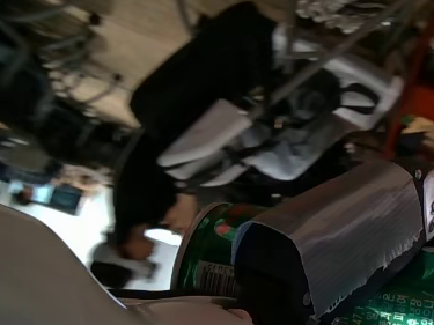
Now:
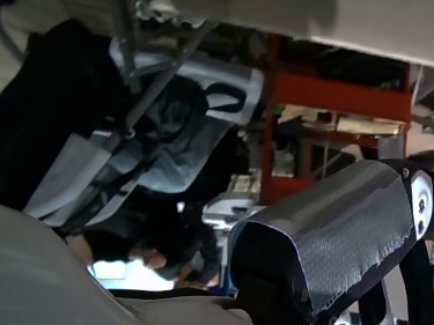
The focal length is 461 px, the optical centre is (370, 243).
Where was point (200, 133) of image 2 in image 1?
[319, 131]
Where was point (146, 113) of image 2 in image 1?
[287, 96]
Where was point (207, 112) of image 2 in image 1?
[336, 110]
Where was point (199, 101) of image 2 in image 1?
[335, 96]
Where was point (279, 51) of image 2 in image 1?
[420, 69]
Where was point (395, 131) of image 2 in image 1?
out of view
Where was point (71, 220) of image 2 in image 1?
[193, 177]
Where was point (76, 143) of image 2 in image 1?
[223, 107]
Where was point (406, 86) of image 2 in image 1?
out of view
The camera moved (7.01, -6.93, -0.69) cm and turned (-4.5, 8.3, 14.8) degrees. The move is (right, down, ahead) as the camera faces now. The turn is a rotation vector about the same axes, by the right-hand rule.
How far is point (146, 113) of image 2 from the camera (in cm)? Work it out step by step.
Same point in image 1: (287, 96)
Lens distortion: small
Corrected for the turn = (287, 96) rotated by (4.5, -8.3, -14.8) degrees = (170, 85)
Parallax in y = 85 − 113 = -28 px
Pixels from centre = 85 − 243 = -158 px
Depth = (focal length × move down − pixels from centre × move ahead) / parallax = (461 × (-6.93) − (-158) × (-0.69)) / (-28) = (-3194.73 − 109.02) / (-28) = -3303.75 / (-28) = 118.0 cm
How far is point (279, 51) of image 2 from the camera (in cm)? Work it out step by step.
Same point in image 1: (420, 69)
Lens distortion: small
Corrected for the turn = (420, 69) rotated by (4.5, -8.3, -14.8) degrees = (302, 28)
Parallax in x = 302 − 279 = 23 px
Pixels from centre = 302 − 370 = -68 px
Depth = (focal length × move right − pixels from centre × move ahead) / parallax = (461 × 7.01 − (-68) × (-0.69)) / 23 = (3231.61 − 46.92) / 23 = 3184.69 / 23 = 138.5 cm
